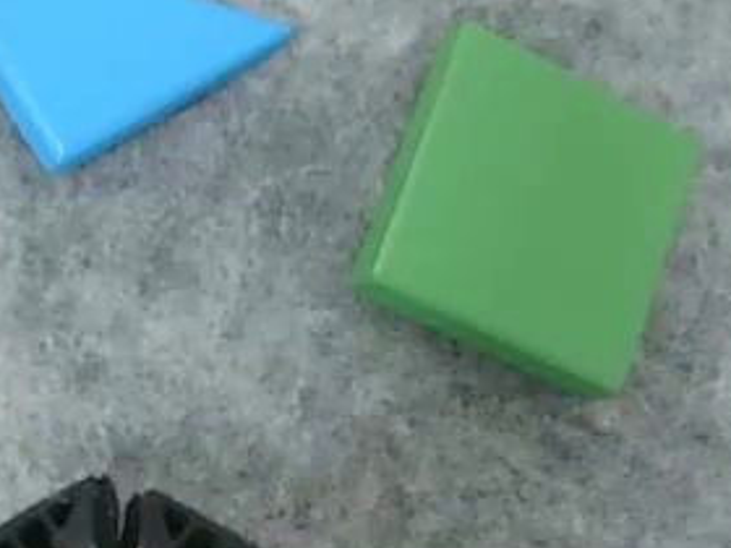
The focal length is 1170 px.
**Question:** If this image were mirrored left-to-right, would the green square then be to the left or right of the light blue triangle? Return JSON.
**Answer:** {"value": "left"}

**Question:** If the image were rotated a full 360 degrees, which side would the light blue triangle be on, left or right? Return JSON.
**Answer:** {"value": "left"}

